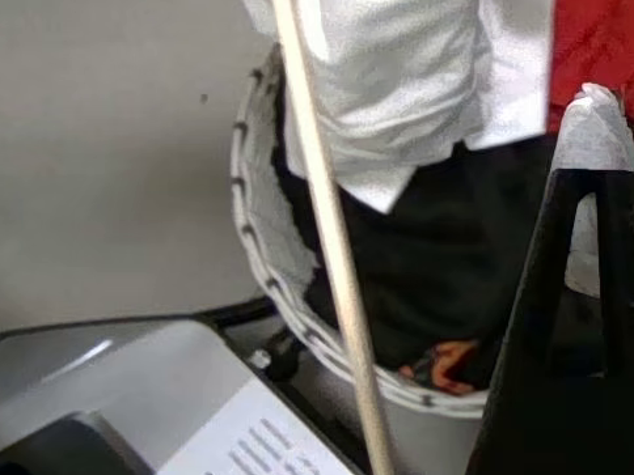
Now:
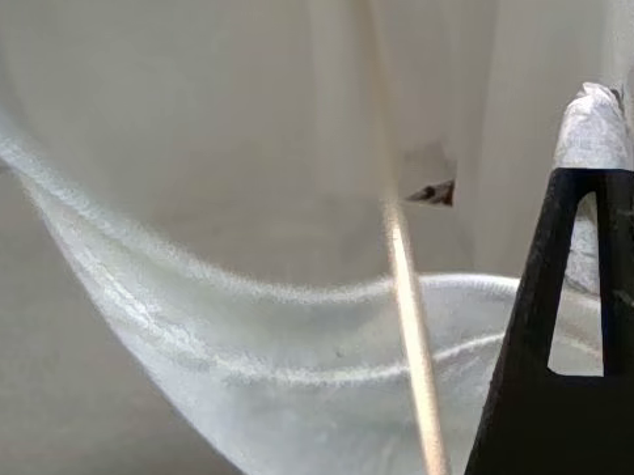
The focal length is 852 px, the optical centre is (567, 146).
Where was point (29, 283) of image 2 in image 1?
[18, 29]
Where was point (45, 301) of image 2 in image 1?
[36, 48]
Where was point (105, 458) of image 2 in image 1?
[108, 194]
